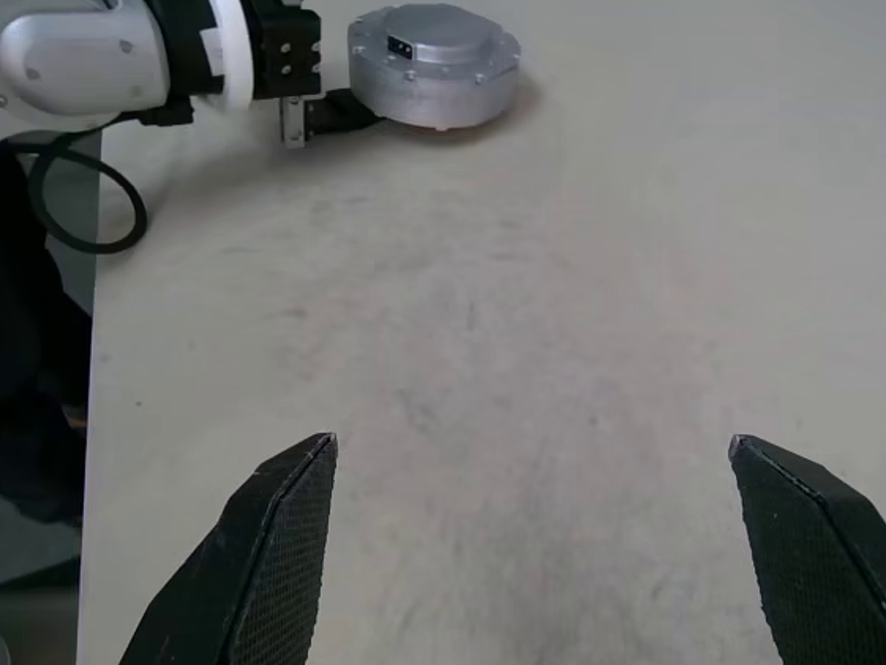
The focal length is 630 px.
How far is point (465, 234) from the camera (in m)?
0.296
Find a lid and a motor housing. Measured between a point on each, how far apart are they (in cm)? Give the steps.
Lid: at (436, 40), depth: about 31.7 cm
Motor housing: at (443, 97), depth: about 32.2 cm
Difference in the image plane: about 2.7 cm
Depth difference = 32.2 - 31.7 = 0.5 cm
Straight-line distance = sqrt(difference in the image plane^2 + depth difference^2) = sqrt(2.7^2 + 0.5^2) = 2.7 cm
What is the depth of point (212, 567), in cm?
6.9
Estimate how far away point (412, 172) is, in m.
0.334
